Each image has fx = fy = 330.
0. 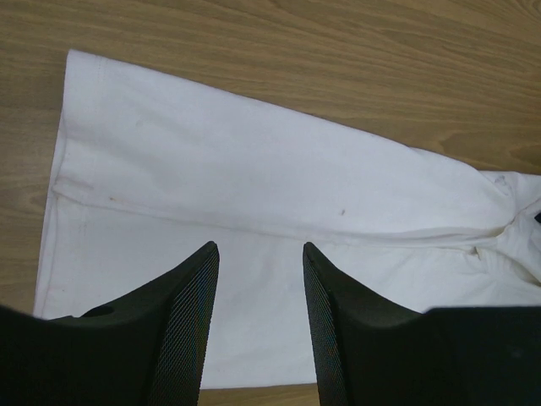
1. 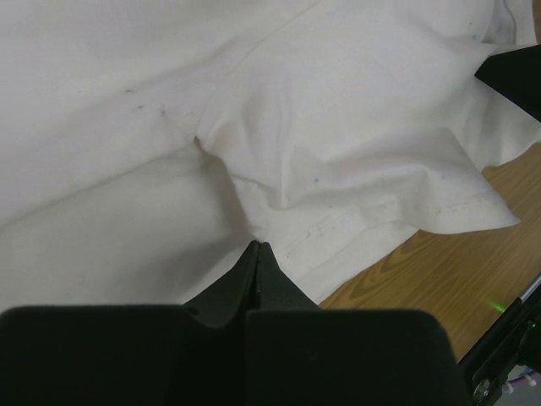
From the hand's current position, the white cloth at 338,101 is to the right.
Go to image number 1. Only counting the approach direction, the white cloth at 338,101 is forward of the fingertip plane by 56 millimetres.
